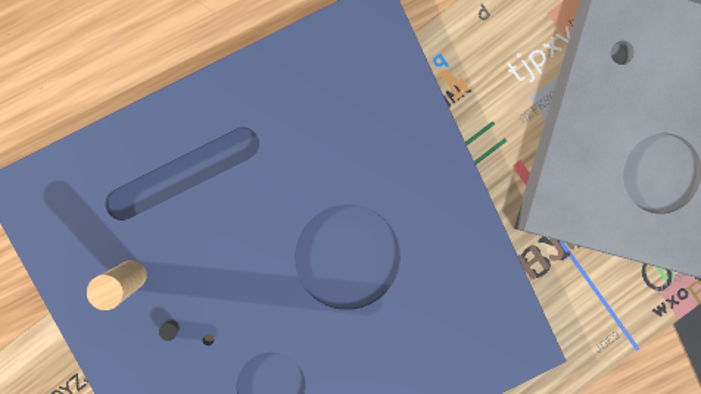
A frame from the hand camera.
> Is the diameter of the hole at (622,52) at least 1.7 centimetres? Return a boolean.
False
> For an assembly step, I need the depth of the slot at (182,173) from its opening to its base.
Approximately 0.6 centimetres
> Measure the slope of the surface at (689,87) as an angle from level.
Approximately 0°
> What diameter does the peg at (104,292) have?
Approximately 1.4 centimetres
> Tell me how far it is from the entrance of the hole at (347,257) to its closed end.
Approximately 0.4 centimetres
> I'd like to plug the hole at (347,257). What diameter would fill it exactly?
Approximately 5.2 centimetres
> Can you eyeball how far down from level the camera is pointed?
Approximately 82°
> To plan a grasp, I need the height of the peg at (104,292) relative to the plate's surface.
Approximately 5.1 centimetres
